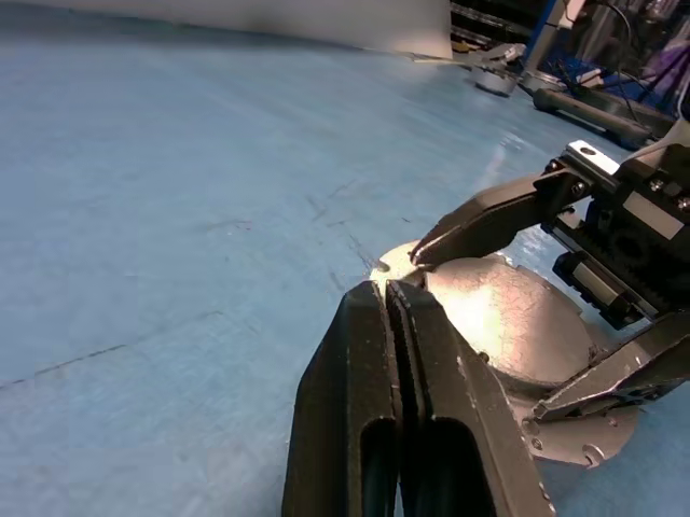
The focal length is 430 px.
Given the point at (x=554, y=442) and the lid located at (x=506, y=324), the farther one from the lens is the lid located at (x=506, y=324).
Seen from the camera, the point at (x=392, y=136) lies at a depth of 39.8 cm.
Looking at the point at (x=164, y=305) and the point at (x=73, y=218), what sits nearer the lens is the point at (x=164, y=305).
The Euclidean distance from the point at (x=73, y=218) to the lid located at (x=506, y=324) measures 18.4 cm.
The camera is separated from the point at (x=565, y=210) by 17.7 cm.
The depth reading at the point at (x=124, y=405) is 12.3 cm.
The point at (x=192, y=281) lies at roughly 17.2 cm from the camera.
